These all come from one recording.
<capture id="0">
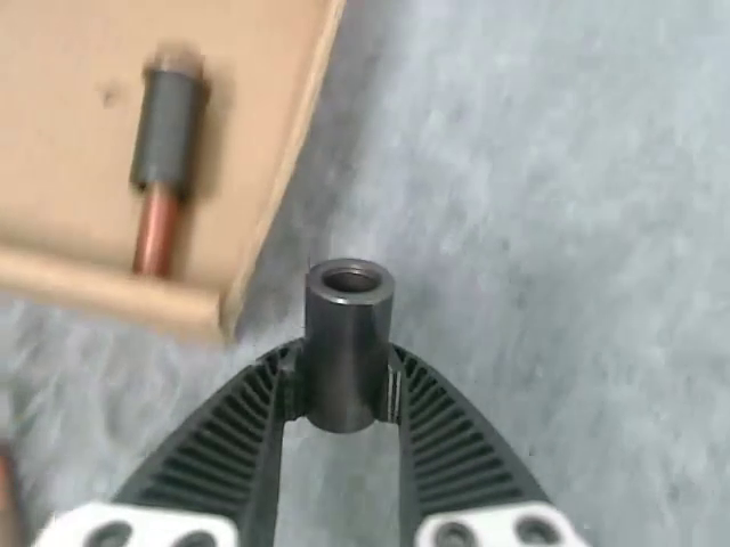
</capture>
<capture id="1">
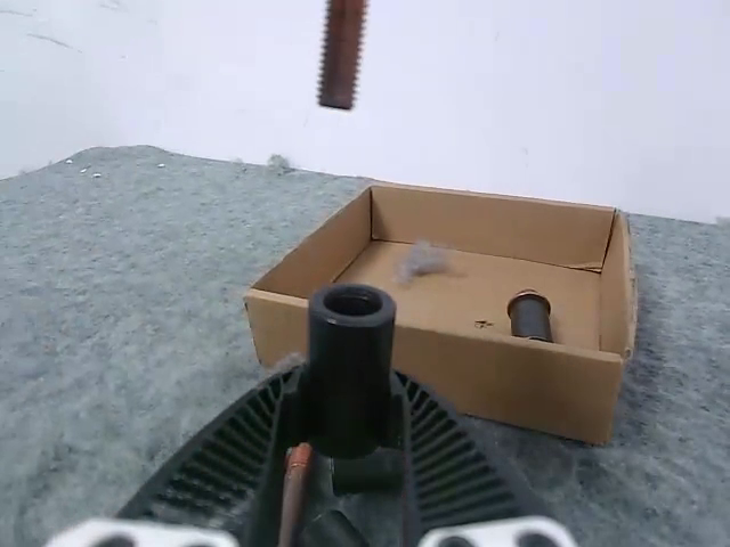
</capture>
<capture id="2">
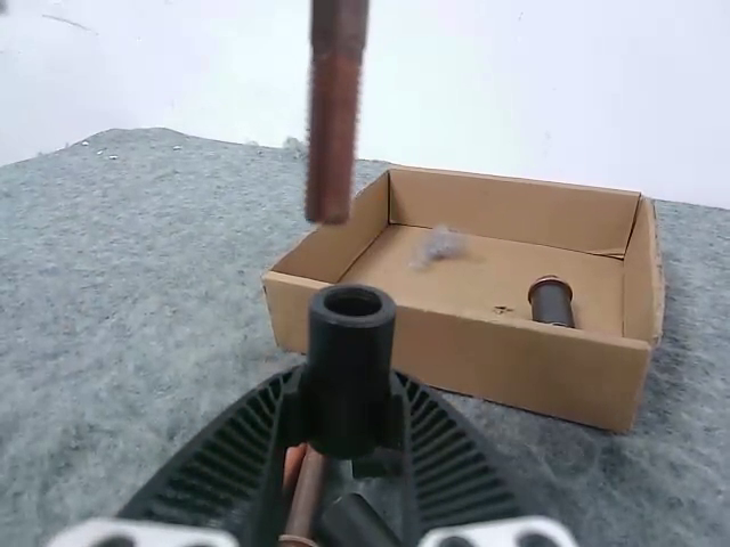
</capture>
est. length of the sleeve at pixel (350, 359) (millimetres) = 39
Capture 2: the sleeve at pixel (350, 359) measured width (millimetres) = 19
